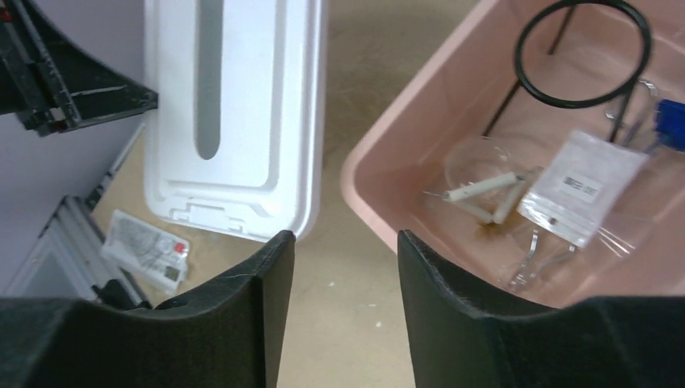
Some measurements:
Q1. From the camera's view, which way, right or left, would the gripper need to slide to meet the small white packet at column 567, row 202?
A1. right

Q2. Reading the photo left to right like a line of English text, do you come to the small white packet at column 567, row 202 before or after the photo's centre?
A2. after

